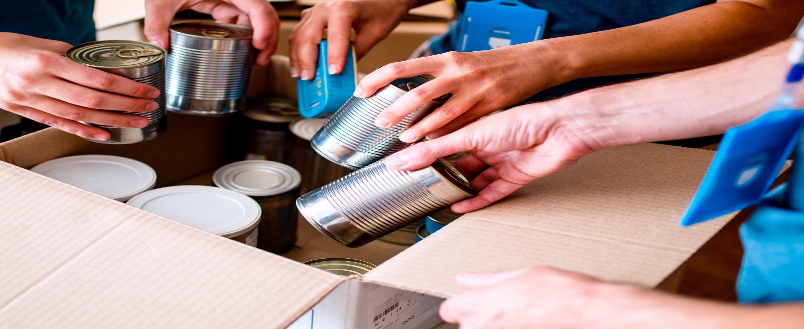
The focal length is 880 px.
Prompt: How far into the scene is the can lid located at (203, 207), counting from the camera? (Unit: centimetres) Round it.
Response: 66

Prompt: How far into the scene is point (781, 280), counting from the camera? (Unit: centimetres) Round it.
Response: 46

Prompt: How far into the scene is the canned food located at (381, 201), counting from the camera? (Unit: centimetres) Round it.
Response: 59

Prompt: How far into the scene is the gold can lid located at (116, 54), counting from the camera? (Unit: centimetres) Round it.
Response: 66

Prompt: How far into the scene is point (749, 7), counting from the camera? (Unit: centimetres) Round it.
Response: 75

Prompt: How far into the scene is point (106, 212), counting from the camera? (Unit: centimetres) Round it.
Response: 54

